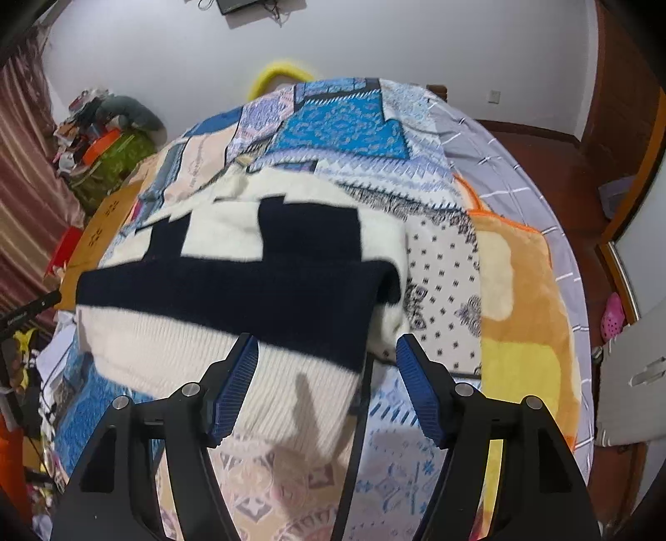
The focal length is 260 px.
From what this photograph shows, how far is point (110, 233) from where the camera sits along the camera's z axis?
0.587m

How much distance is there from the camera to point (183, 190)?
21.36 inches

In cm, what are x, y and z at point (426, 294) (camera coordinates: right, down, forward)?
(11.0, 1.9, 26.4)

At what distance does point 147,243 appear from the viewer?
306mm

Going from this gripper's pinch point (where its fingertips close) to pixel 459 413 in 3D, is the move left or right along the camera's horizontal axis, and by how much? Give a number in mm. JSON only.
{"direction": "right", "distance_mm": 40}

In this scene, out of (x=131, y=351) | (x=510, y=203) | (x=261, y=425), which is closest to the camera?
(x=261, y=425)

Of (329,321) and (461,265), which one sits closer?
(329,321)

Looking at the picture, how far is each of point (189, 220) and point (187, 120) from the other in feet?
5.081

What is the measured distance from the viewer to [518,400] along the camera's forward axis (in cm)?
18.8

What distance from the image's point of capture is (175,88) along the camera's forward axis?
1.054 meters

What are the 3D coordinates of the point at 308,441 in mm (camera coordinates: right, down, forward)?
(-11, 108, 143)

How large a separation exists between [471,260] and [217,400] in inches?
11.72

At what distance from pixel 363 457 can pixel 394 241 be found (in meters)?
0.189

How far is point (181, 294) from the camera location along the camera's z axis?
0.686 feet

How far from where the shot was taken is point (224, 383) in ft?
0.252

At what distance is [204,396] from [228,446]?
0.116 metres

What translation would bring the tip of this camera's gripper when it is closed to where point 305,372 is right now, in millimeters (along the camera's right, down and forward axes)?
(-15, 28, 37)

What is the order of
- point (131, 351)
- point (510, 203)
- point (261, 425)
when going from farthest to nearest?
point (510, 203)
point (131, 351)
point (261, 425)

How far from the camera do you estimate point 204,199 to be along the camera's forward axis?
0.298 meters

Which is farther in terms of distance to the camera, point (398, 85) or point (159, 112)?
point (159, 112)

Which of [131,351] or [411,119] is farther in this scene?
[411,119]

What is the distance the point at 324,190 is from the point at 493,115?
1.690 meters

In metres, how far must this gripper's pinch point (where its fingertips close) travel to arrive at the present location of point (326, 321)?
0.044

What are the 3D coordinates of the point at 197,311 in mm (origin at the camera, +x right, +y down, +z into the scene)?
(-110, 30, 201)

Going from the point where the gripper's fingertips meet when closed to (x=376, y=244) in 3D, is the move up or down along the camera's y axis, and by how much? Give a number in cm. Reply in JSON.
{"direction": "up", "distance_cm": 6.6}

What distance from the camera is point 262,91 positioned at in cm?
115.3

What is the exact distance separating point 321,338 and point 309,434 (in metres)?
0.067
